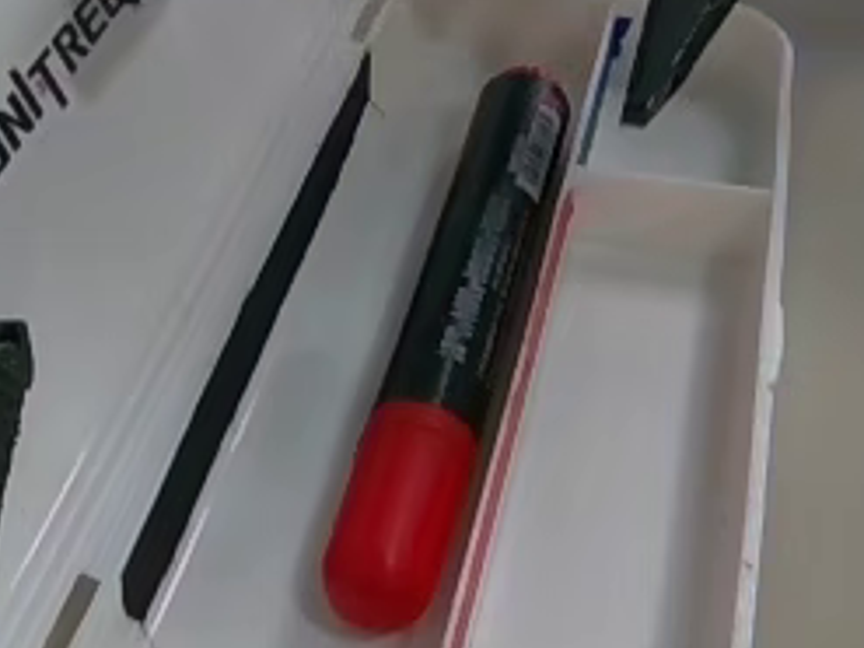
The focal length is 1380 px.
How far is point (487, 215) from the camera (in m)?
0.251
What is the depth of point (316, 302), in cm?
25.1
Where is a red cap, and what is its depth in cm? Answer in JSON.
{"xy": [393, 537], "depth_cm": 20.3}
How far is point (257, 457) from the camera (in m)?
0.227
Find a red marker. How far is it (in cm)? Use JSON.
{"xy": [418, 460], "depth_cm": 21.3}
